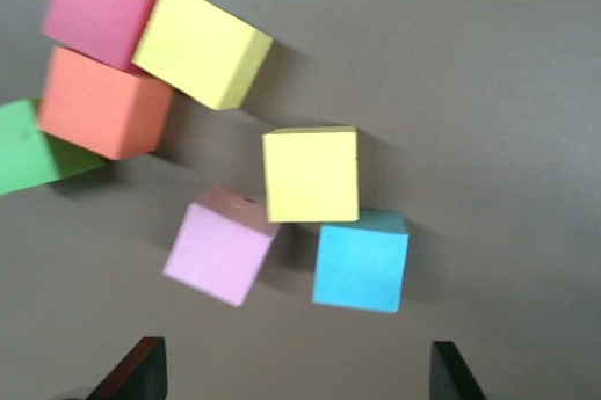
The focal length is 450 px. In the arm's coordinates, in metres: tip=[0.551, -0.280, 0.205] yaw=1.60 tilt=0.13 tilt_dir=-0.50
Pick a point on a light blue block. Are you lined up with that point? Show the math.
Light blue block: pixel (361, 261)
Going straight down, the gripper lands at: (326, 240)
Error right in the image ≈ 0.025 m
Error up in the image ≈ -0.015 m
Image right, in the arm's axes = (cos(yaw), sin(yaw)) = (cos(1.60), sin(1.60)) = (-0.029, 1.000)
Image up, in the arm's axes = (-sin(yaw), cos(yaw)) = (-1.000, -0.029)
Move = error right × image right + error up × image up = 0.025 × (-0.029, 1.000) + (-0.015) × (-1.000, -0.029) = (0.014, 0.025) m
Goal = tip + move = (0.551, -0.280) + (0.014, 0.025) = (0.565, -0.255) m
Length of the move = √(0.014² + 0.025²) = 0.029 m
Lined up (within 0.02 m)? 0.029 ≥ 0.02, so no
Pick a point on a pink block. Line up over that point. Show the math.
Pink block: pixel (226, 234)
Going straight down, the gripper lands at: (326, 240)
Error right in the image ≈ -0.070 m
Error up in the image ≈ 0.005 m
Image right, in the arm's axes = (cos(yaw), sin(yaw)) = (cos(1.60), sin(1.60)) = (-0.029, 1.000)
Image up, in the arm's axes = (-sin(yaw), cos(yaw)) = (-1.000, -0.029)
Move = error right × image right + error up × image up = -0.070 × (-0.029, 1.000) + 0.005 × (-1.000, -0.029) = (-0.003, -0.070) m
Goal = tip + move = (0.551, -0.280) + (-0.003, -0.070) = (0.548, -0.350) m
Length of the move = √((-0.003)² + (-0.070)²) = 0.070 m
Lined up to begin with (within 0.02 m)? 0.070 ≥ 0.02, so no
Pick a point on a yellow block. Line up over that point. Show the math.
Yellow block: pixel (196, 46)
Going straight down, the gripper lands at: (326, 240)
Error right in the image ≈ -0.081 m
Error up in the image ≈ 0.131 m
Image right, in the arm's axes = (cos(yaw), sin(yaw)) = (cos(1.60), sin(1.60)) = (-0.029, 1.000)
Image up, in the arm's axes = (-sin(yaw), cos(yaw)) = (-1.000, -0.029)
Move = error right × image right + error up × image up = -0.081 × (-0.029, 1.000) + 0.131 × (-1.000, -0.029) = (-0.129, -0.085) m
Goal = tip + move = (0.551, -0.280) + (-0.129, -0.085) = (0.422, -0.365) m
Length of the move = √((-0.129)² + (-0.085)²) = 0.154 m
Lined up to begin with (within 0.02 m)? 0.154 ≥ 0.02, so no
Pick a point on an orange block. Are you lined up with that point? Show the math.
Orange block: pixel (108, 110)
Going straight down, the gripper lands at: (326, 240)
Error right in the image ≈ -0.144 m
Error up in the image ≈ 0.092 m
Image right, in the arm's axes = (cos(yaw), sin(yaw)) = (cos(1.60), sin(1.60)) = (-0.029, 1.000)
Image up, in the arm's axes = (-sin(yaw), cos(yaw)) = (-1.000, -0.029)
Move = error right × image right + error up × image up = -0.144 × (-0.029, 1.000) + 0.092 × (-1.000, -0.029) = (-0.088, -0.147) m
Goal = tip + move = (0.551, -0.280) + (-0.088, -0.147) = (0.463, -0.427) m
Length of the move = √((-0.088)² + (-0.147)²) = 0.171 m
Lined up (within 0.02 m)? 0.171 ≥ 0.02, so no
